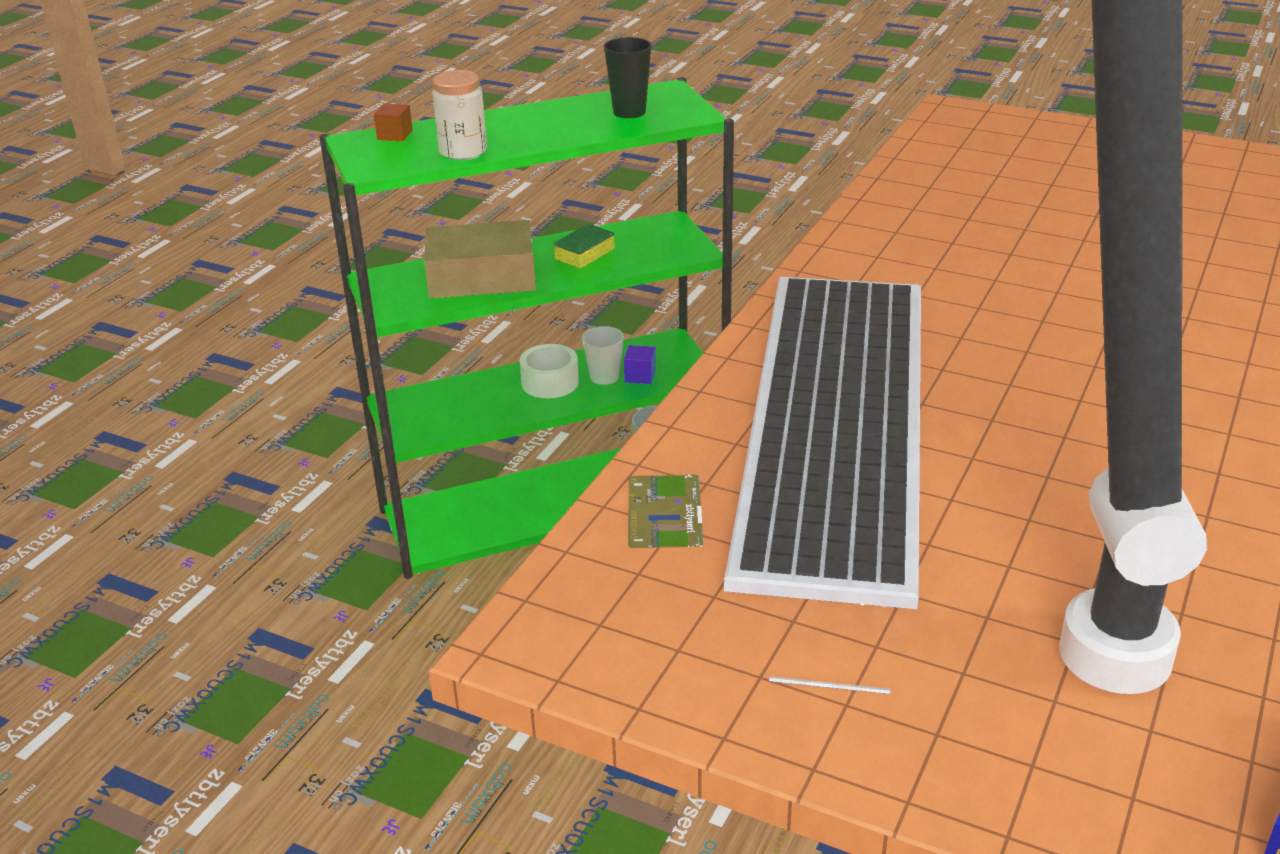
For this image, determine the depth of the keyboard at pixel 834,449. Give it in millimetres. Leave out the unit.
1073
Verify: point 741,281 has smaller depth from the camera than the card at pixel 664,511.
no
Could you work out the distance between the card at pixel 664,511 and the keyboard at pixel 834,449? Give it in millimetres. Leave out the unit.
143
Depth to point 337,312, please. Give it in millimetres. Leave out the unit.
3137
point 843,369 or point 852,559 nearer to camera
point 852,559
What distance separates point 759,275 from the camera? Give it in millimetres. Leave out the unit.
3233
